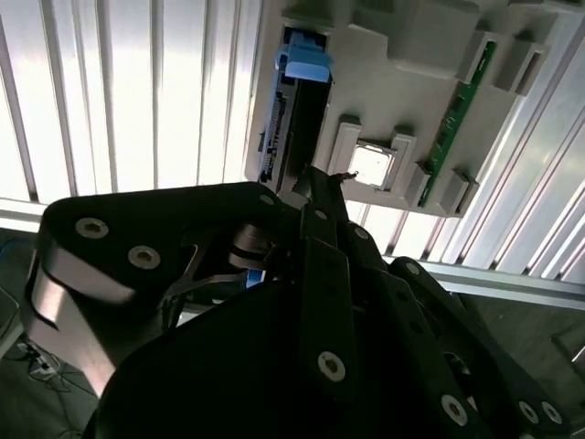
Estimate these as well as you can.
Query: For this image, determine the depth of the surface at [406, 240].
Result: 371 millimetres
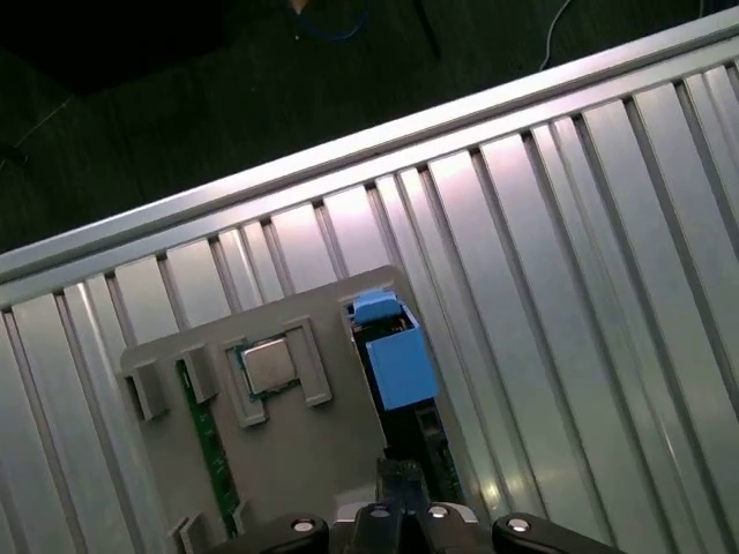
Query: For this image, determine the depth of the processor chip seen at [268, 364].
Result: 307 millimetres
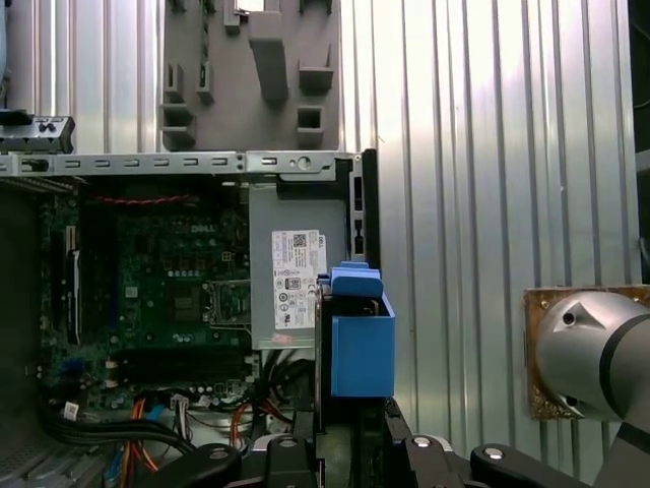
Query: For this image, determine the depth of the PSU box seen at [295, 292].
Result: 319 millimetres
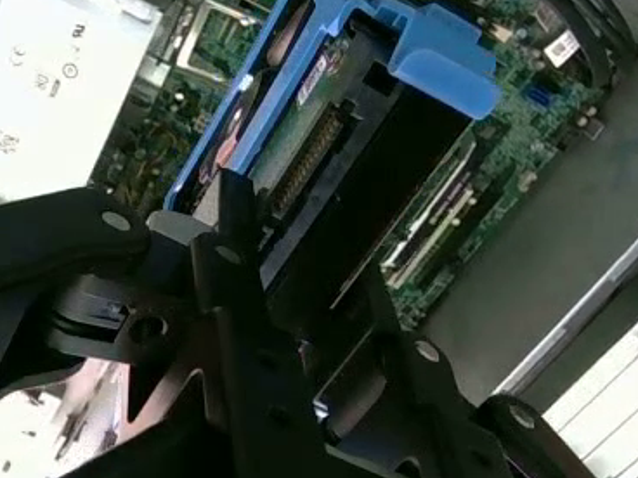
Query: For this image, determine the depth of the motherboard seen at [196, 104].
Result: 440 millimetres
